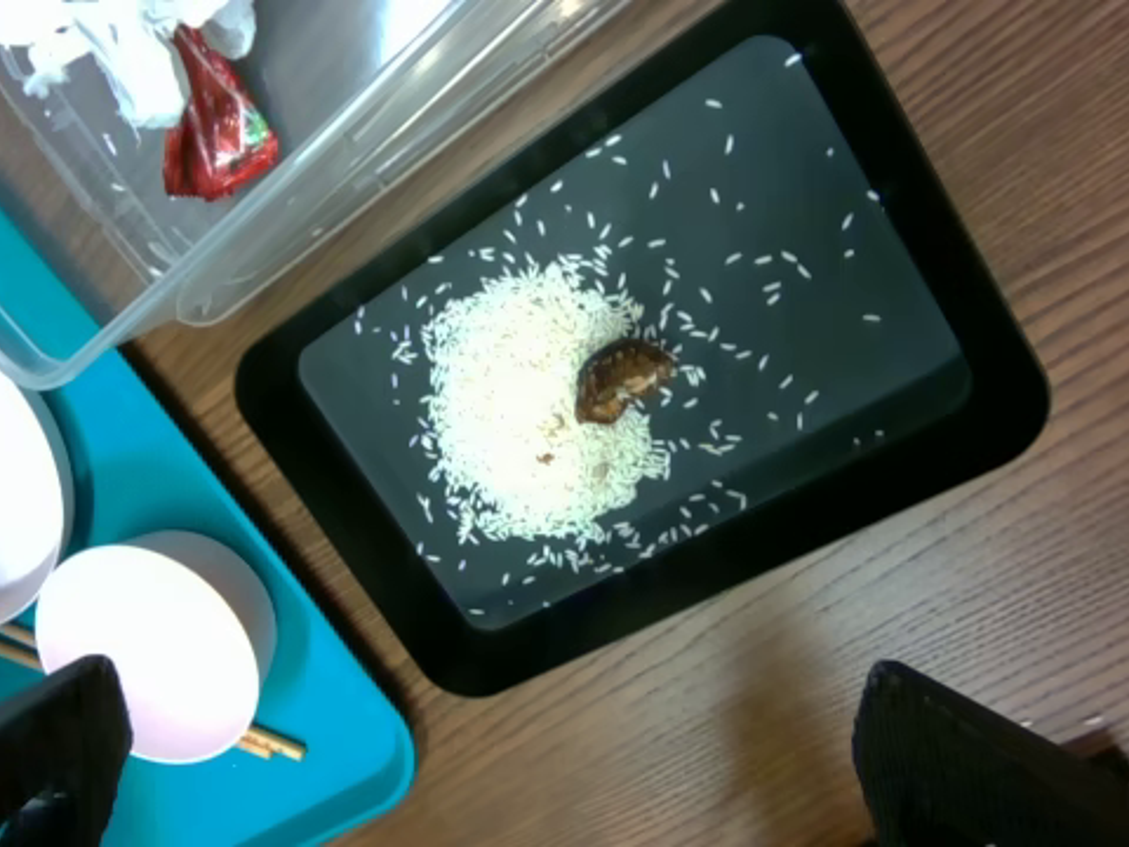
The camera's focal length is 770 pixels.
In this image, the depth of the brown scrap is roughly 30.3 cm.
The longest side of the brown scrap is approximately 4.0 cm.
